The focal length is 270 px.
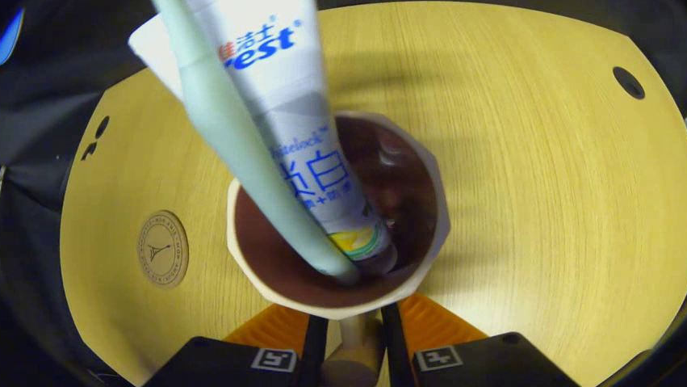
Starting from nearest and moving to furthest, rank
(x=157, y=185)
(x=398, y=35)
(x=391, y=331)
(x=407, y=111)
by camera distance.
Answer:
(x=391, y=331) → (x=407, y=111) → (x=398, y=35) → (x=157, y=185)

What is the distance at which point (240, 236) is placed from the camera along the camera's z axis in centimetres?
9.7

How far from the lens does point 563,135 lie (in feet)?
0.501

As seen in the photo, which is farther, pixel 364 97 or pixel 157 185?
pixel 157 185

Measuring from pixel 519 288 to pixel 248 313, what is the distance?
0.204 m

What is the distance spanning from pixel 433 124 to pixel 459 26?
0.150m

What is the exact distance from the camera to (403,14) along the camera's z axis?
220 millimetres

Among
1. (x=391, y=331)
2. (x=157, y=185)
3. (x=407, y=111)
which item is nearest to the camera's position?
(x=391, y=331)

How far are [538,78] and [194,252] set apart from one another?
366 millimetres

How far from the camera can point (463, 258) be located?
6.15 inches

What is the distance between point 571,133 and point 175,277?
389 millimetres

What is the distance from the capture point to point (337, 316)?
0.084 m

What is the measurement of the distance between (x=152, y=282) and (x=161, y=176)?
136 millimetres

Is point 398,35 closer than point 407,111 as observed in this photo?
No

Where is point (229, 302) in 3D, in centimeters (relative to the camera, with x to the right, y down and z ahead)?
(-9.5, 10.6, 18.8)

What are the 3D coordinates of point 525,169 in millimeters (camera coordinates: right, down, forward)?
(133, -17, 158)

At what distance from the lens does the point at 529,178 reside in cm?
15.5

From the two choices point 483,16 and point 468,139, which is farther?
point 483,16

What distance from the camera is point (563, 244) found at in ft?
0.449

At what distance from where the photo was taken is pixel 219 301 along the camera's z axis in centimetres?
19.0

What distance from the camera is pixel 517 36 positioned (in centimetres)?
18.2

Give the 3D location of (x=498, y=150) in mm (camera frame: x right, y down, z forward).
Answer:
(115, -33, 166)
